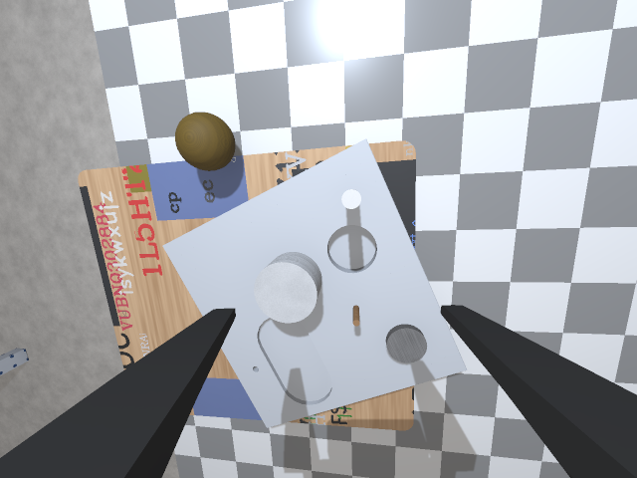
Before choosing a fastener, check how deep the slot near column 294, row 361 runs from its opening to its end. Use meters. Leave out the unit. 0.004
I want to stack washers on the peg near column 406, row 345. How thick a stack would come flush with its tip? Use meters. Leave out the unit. 0.006
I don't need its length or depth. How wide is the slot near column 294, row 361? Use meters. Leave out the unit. 0.047
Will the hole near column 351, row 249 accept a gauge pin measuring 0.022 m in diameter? Yes.
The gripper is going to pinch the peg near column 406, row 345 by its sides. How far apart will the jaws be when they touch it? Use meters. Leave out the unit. 0.030
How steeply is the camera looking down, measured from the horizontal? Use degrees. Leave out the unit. 76
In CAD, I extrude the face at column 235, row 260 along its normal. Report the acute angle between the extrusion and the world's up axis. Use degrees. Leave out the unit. 0
